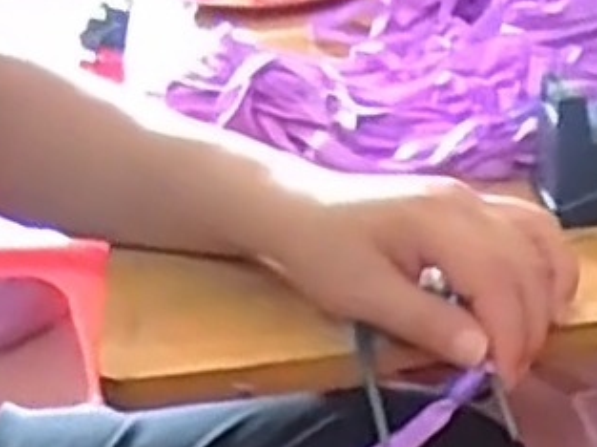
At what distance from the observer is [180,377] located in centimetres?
54.8

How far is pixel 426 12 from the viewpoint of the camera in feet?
3.049

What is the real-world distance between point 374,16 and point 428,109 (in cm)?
23.3

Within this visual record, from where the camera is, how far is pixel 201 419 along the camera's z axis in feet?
2.216

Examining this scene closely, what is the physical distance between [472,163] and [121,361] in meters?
0.235

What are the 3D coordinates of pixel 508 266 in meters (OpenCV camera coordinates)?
(0.087, 0.018, 0.527)

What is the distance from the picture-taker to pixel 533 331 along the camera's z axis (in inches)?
20.70

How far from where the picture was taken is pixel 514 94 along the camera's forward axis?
72.6 cm

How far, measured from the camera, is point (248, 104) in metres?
0.754

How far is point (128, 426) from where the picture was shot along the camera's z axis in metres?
0.667

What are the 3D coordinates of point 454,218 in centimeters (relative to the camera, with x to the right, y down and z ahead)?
(6.6, -0.2, 53.4)

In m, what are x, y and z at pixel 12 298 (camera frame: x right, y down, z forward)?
(-0.477, 0.127, 2.175)

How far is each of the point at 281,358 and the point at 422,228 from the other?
3.34 inches

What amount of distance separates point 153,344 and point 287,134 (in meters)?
0.218

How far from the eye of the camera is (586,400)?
151.4cm

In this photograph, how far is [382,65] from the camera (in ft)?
2.730
